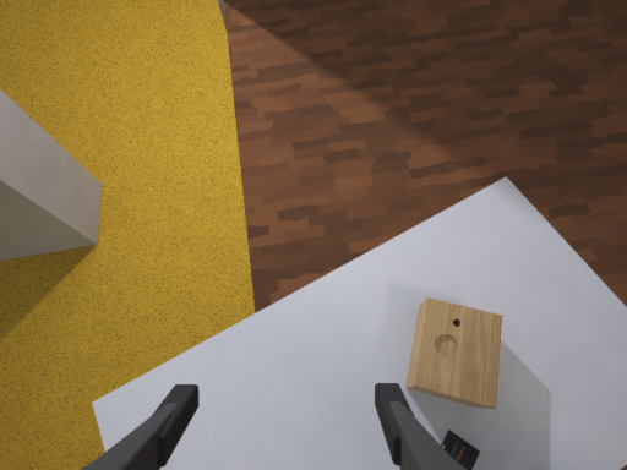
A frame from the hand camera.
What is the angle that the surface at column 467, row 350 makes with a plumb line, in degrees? 90 degrees
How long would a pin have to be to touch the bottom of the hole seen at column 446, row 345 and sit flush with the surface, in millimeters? 3 mm
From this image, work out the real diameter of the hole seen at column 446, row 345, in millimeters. 19 mm
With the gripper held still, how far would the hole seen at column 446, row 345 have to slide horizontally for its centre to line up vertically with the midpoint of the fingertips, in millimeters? 118 mm
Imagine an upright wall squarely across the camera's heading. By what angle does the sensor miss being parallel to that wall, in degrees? 66 degrees
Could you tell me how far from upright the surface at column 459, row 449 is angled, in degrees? 90 degrees
